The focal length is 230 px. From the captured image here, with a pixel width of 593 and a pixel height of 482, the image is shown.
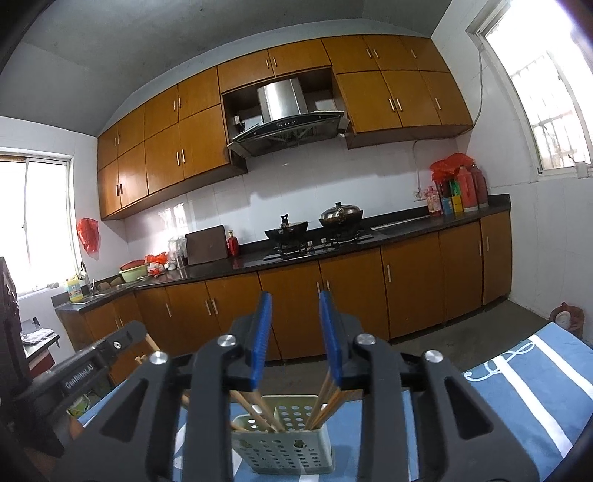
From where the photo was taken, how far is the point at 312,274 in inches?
53.26

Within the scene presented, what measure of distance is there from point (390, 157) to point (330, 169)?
21.41 inches

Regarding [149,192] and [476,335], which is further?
[149,192]

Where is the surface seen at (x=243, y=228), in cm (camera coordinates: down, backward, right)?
(-11.2, -195.4, -45.2)

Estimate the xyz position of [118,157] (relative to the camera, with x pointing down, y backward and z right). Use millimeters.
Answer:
(-834, -1628, -1755)

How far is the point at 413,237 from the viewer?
1.27m

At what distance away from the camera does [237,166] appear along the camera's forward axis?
167.2 centimetres

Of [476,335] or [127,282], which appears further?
[127,282]

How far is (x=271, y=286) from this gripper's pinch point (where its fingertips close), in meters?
1.29

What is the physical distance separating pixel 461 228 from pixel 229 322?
1689 millimetres

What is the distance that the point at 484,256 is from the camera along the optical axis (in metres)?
1.21

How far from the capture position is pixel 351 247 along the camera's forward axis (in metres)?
1.31

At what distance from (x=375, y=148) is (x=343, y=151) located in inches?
11.43

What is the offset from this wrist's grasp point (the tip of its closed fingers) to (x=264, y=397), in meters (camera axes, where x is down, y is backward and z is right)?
(0.170, -0.121, -0.042)

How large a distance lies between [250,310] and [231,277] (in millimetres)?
250

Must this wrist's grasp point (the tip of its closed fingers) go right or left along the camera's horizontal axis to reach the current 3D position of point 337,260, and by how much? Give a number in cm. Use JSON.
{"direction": "right", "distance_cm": 24.6}

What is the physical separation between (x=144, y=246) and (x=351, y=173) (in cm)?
223.2

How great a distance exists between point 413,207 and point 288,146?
1187mm

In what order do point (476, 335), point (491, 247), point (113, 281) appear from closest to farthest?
point (476, 335) < point (491, 247) < point (113, 281)

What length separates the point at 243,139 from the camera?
1.44m

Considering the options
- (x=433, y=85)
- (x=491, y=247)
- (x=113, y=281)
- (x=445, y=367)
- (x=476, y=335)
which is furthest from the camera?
(x=113, y=281)

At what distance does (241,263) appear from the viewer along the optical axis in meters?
1.56

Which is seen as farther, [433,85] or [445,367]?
[433,85]

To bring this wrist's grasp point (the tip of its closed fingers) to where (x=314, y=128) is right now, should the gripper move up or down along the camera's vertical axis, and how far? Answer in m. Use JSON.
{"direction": "up", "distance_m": 0.871}

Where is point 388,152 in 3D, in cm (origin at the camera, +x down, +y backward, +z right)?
(-77.4, -175.7, 80.4)

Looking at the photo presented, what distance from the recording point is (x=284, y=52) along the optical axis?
1377 millimetres

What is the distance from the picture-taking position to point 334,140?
1.80m
